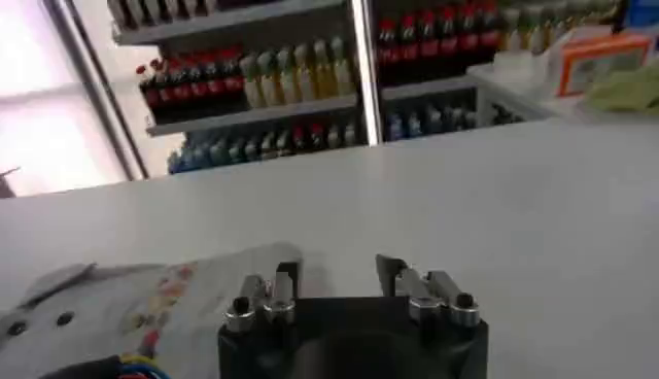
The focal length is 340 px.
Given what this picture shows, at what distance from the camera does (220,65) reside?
1.30 meters

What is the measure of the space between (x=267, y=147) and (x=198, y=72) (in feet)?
1.27

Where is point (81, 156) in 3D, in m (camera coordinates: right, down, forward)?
(-1.691, -0.270, 2.268)

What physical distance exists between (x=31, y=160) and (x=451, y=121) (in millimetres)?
2715

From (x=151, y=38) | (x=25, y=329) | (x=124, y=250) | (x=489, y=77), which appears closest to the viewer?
(x=25, y=329)

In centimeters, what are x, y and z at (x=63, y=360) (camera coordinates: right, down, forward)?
(-21.9, 13.3, 27.4)

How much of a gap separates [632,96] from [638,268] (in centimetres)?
43.1

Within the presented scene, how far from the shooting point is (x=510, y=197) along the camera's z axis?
1.238 ft

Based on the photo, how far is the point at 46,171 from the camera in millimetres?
2349

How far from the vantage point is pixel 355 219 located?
39.3 centimetres

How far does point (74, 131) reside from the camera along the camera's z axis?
2.18 m

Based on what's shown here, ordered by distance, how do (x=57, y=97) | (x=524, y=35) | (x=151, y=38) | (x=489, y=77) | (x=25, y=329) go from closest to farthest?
(x=25, y=329)
(x=489, y=77)
(x=524, y=35)
(x=151, y=38)
(x=57, y=97)

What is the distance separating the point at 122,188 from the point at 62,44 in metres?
1.94

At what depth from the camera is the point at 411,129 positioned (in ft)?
4.28

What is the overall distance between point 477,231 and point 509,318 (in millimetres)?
107

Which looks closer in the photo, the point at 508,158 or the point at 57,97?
the point at 508,158

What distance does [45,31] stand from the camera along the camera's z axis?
1898mm

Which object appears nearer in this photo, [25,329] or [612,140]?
[25,329]

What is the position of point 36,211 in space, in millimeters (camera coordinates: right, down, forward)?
(-532, 27, 604)

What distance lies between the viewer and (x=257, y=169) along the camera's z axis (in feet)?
1.90

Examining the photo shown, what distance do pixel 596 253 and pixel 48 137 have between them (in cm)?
288.3

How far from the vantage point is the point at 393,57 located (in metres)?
1.22

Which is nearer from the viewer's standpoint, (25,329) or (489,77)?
(25,329)
